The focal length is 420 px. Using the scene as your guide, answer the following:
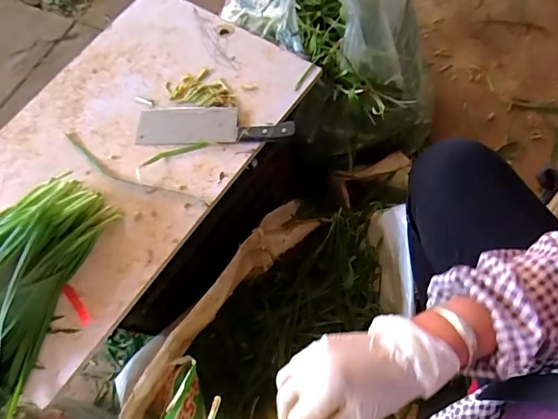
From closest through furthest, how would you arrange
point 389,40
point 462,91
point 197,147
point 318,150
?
1. point 197,147
2. point 389,40
3. point 318,150
4. point 462,91

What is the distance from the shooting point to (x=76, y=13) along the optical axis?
152.5 cm

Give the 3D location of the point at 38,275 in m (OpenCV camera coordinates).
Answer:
(-0.333, 0.094, 0.621)

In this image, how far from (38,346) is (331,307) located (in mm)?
497

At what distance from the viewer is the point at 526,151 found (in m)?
1.011

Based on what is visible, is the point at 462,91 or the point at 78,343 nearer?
the point at 78,343

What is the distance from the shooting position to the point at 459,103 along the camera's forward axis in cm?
110.6

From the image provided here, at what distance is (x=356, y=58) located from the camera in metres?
0.825

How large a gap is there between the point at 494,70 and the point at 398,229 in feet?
2.340

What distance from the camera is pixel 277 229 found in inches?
33.82

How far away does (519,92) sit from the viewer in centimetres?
112.7

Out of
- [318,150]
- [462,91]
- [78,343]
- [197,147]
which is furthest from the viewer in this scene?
[462,91]

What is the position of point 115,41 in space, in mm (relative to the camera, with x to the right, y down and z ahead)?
(-310, -322, 866)

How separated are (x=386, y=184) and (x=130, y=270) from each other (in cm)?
58.5

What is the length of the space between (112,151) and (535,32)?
1236 millimetres

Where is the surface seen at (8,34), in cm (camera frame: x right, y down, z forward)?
(-84.5, -55.0, 145.9)

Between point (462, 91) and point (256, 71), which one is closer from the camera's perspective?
point (256, 71)

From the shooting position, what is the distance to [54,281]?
0.639 m

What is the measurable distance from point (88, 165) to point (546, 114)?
1109mm

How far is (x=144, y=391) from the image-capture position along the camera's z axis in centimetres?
61.5

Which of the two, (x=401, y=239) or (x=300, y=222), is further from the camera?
(x=300, y=222)

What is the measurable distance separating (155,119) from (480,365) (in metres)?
0.649

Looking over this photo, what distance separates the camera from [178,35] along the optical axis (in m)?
0.866
